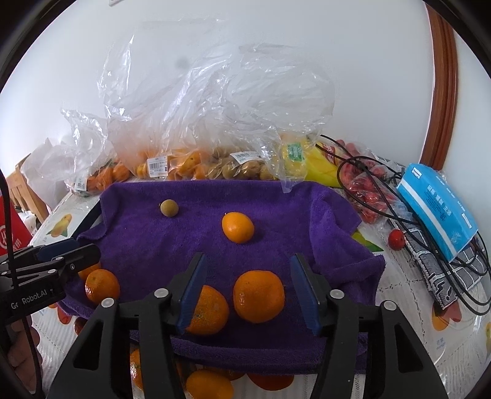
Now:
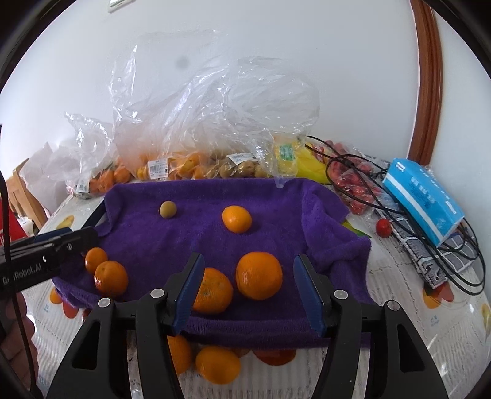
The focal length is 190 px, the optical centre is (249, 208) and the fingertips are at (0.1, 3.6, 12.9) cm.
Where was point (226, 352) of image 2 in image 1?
[218, 377]
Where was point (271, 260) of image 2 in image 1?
[272, 279]
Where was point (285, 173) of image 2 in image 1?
[293, 176]
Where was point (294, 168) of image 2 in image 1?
[303, 170]
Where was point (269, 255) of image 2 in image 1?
[271, 274]
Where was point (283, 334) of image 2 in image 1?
[282, 364]
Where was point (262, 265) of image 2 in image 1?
[262, 285]
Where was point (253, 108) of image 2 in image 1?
[260, 103]
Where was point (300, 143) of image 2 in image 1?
[311, 143]
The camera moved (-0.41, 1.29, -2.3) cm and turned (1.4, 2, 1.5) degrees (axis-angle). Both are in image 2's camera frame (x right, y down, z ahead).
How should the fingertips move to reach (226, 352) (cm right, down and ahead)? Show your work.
In image 1: (218, 377)
Lens distortion: too large to triangulate
Estimated depth ~ 10.8 cm
Right of the camera ~ -1.6 cm
Down from the camera ~ 10.5 cm
Offset = (right, down, depth) - fingertips = (-1.6, 10.5, 10.8) - (0.1, 3.6, 12.9) = (-1.7, 6.9, -2.1) cm
Would the fingertips close on that exact spot? no
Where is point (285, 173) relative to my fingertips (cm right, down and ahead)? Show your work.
In image 1: (293, 176)
Lens distortion: small
Corrected for the turn = (293, 176) rotated by (-1.4, -2, -1.5) degrees = (285, 180)
Shift in y = 180 - 173 = 7 px, too small to triangulate
Estimated depth ~ 27.7 cm
Right of the camera ~ 5.4 cm
Down from the camera ~ -5.2 cm
Offset = (right, down, depth) - fingertips = (5.4, -5.2, 27.7) - (0.1, 3.6, 12.9) = (5.3, -8.8, 14.8) cm
Would the fingertips close on that exact spot? no
